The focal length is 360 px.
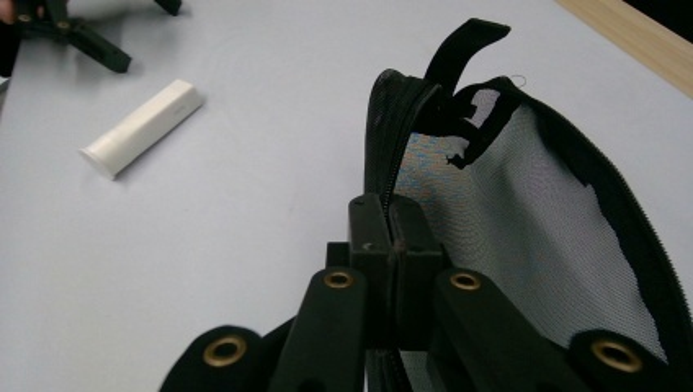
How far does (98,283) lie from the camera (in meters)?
0.206

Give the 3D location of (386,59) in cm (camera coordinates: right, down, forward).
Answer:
(3.5, -11.9, 31.0)

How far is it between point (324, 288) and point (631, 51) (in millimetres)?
371

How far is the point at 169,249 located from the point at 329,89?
170 mm

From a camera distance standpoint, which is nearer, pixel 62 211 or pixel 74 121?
pixel 62 211

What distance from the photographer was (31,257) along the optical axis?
8.53 inches

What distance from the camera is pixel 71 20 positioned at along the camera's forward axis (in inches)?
11.48

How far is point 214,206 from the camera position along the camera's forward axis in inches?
9.17

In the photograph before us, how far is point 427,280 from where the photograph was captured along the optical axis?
0.076 m

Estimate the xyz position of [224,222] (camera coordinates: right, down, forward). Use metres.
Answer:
(-0.077, 0.017, 0.225)

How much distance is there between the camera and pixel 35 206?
0.238m

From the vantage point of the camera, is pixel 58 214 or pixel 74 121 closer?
pixel 58 214

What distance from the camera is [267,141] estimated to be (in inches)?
10.33

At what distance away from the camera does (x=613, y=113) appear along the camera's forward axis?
0.865 ft

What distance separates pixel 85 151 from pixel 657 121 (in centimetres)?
39.9

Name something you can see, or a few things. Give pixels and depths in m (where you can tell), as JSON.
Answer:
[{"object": "eraser", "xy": [143, 126], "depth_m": 0.248}, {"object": "mesh pouch", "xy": [523, 227]}]
